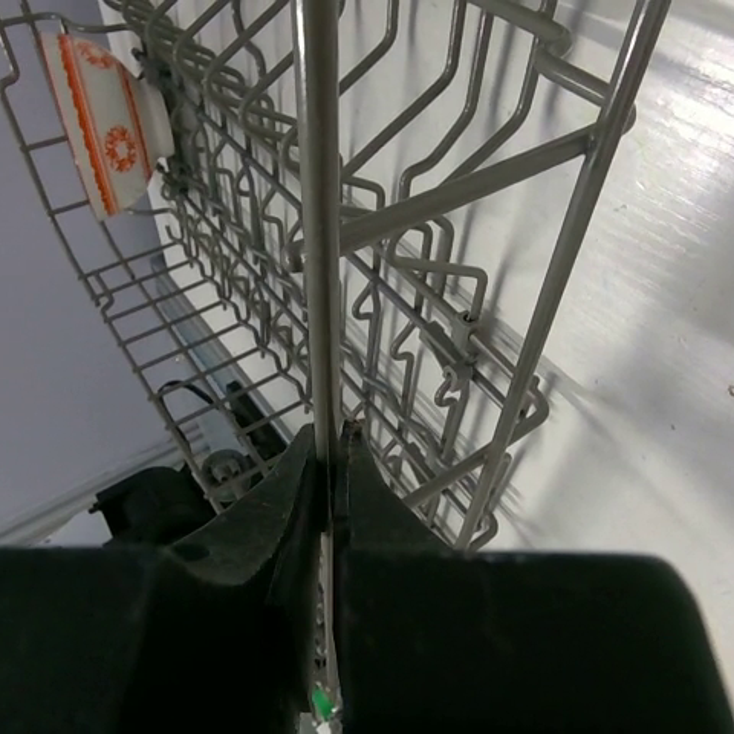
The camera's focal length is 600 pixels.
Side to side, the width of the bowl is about 61 mm.
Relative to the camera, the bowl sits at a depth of 357 mm.
